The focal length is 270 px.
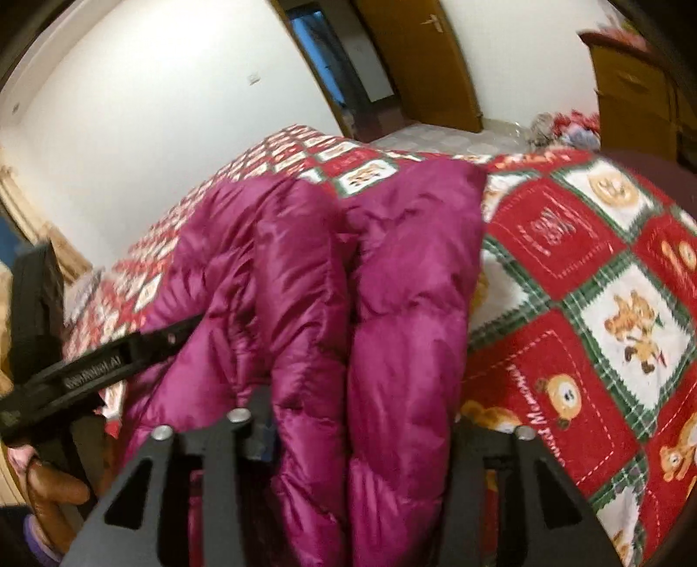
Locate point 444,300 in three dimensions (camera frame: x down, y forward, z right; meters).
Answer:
(0.001, 0.082, 0.034)

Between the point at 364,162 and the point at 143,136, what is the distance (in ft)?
7.195

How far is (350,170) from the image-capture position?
0.364m

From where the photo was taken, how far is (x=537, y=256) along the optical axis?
0.131m

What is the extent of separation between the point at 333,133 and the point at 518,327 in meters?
2.374

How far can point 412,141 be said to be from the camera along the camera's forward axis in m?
1.930

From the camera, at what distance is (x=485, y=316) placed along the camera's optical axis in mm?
129

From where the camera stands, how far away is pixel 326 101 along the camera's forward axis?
181.7 cm

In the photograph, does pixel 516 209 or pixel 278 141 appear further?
pixel 278 141

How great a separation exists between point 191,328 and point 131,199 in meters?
2.406

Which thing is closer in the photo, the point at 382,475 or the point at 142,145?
the point at 382,475

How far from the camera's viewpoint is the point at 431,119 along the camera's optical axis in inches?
79.16

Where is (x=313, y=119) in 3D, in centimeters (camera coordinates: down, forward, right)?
(-149.3, 187.5, -23.0)

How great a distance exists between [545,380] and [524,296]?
0.050 m

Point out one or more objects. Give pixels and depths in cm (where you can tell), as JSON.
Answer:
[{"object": "floor", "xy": [479, 139], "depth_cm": 154.1}, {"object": "jacket", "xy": [392, 305]}, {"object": "bedspread", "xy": [588, 305]}]

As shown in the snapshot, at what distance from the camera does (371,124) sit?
277.8 cm

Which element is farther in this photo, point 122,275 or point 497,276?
point 122,275

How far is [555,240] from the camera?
0.129 m
